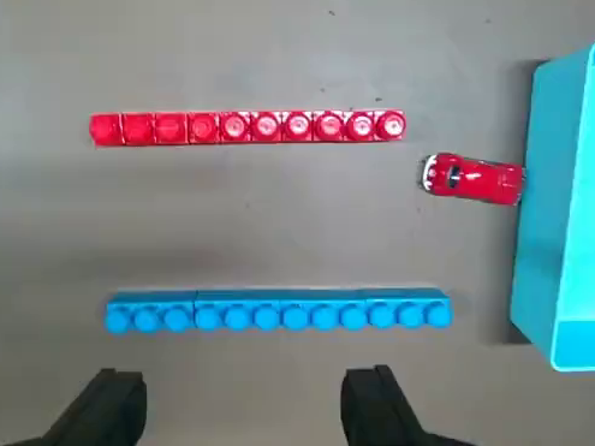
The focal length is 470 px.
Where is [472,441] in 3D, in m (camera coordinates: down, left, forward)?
(0.282, -0.225, 0.600)

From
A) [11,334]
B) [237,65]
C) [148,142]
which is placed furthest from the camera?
[11,334]

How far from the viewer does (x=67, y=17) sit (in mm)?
467

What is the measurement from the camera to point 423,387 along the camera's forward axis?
579 mm

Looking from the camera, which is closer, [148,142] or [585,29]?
[148,142]

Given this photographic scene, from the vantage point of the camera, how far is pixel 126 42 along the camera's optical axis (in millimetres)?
476

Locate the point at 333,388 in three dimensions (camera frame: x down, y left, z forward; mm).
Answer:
(204, -44, 569)

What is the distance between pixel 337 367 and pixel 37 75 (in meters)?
0.469

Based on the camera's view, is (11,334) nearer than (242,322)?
No

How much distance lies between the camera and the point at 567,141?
16.73 inches

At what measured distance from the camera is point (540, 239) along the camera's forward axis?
18.74 inches

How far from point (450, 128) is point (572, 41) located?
0.157 m

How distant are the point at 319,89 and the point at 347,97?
0.032 metres

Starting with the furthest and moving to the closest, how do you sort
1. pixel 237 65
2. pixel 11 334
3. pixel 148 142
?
pixel 11 334, pixel 237 65, pixel 148 142

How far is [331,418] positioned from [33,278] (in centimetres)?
39.4

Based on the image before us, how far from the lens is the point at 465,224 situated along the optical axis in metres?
0.543

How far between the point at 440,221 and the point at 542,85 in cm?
17.1

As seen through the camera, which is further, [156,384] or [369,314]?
[156,384]

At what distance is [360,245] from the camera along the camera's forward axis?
0.537m

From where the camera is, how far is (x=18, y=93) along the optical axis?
47.7cm

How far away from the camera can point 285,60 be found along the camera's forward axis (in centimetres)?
49.3

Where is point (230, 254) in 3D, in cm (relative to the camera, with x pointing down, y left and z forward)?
(3.6, 7.7, 52.7)

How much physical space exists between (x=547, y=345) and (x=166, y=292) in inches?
15.62
